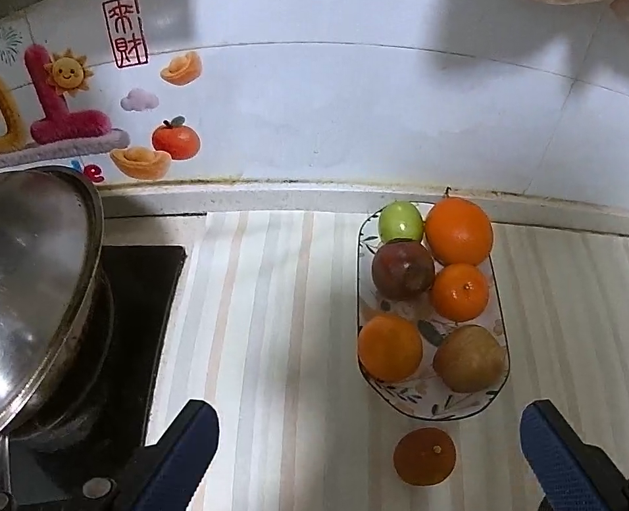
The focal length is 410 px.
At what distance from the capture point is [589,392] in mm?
357

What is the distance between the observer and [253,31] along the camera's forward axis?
0.339 m

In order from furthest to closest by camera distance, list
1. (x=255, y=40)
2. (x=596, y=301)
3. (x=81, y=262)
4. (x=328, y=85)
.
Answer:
(x=596, y=301), (x=328, y=85), (x=255, y=40), (x=81, y=262)

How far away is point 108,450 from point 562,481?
0.402 meters

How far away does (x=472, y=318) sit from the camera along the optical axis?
38.8 cm

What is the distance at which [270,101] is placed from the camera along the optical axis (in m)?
0.406

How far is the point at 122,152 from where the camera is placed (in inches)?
18.10

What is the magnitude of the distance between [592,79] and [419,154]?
0.733ft

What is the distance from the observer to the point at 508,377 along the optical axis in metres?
0.377

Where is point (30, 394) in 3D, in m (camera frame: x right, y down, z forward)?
(-0.212, 0.094, 0.228)

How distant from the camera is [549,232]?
0.500 meters

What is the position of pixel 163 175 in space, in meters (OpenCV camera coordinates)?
(-0.198, -0.105, 0.494)

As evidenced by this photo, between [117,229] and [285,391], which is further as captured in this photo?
[117,229]

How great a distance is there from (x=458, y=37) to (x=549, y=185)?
251 mm

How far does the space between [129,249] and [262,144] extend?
219 millimetres

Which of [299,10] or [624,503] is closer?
[624,503]

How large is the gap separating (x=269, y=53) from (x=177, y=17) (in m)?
0.101

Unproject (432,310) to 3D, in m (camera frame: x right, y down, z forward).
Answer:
(0.128, 0.060, 0.421)

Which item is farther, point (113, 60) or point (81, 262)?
point (113, 60)

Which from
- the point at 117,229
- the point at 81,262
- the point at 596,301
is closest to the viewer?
the point at 81,262

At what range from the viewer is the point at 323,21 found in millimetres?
328

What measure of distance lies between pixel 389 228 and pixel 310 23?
0.773 ft

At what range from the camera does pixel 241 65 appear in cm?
37.0
